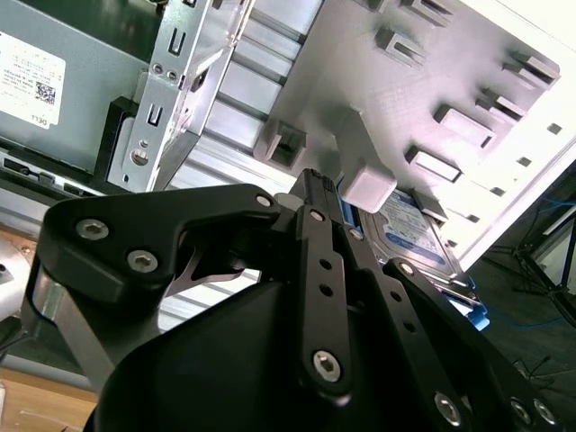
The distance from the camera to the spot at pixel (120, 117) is 18.2 cm.
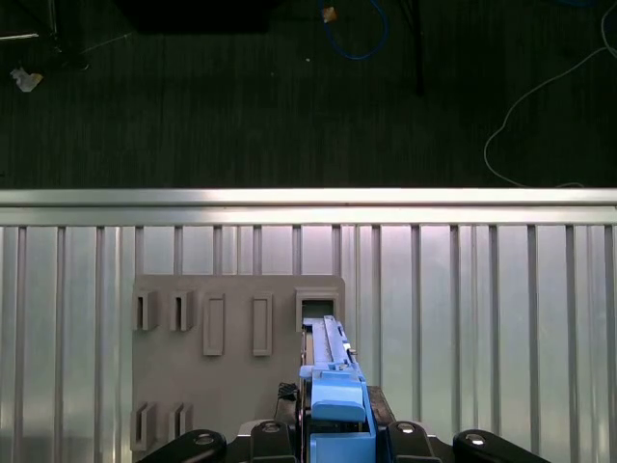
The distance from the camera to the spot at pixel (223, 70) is 118.2 cm.
